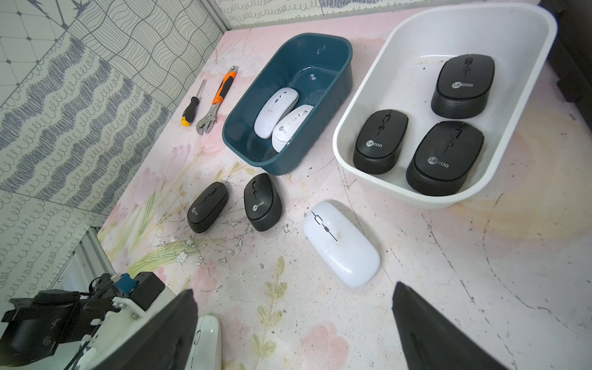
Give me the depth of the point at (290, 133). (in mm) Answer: 354 mm
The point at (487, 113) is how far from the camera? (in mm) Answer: 257 mm
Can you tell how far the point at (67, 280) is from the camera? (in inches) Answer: 21.1 in
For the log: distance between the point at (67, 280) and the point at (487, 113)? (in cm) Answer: 93.1 cm
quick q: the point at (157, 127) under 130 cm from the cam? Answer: Yes
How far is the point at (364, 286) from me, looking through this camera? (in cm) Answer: 25.2 cm
